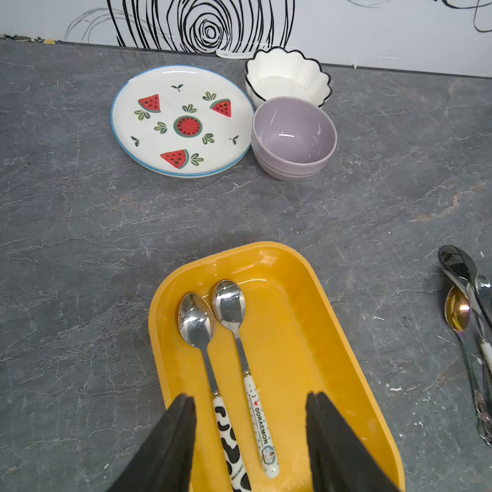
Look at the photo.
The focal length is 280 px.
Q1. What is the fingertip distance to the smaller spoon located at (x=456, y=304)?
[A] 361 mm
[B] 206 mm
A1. A

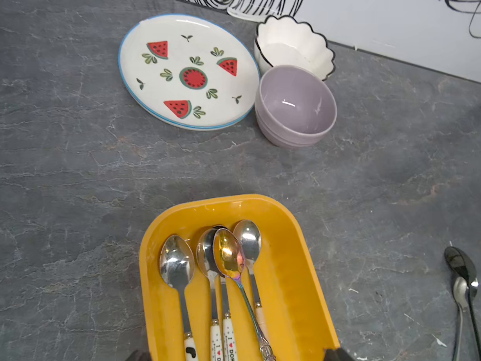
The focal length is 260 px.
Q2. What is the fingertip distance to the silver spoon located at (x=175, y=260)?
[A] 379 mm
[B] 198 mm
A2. B

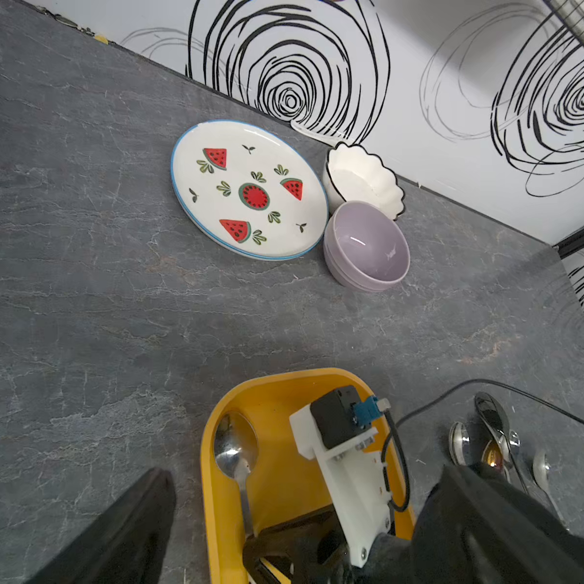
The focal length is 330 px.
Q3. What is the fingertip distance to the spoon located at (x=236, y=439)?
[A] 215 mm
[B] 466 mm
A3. A

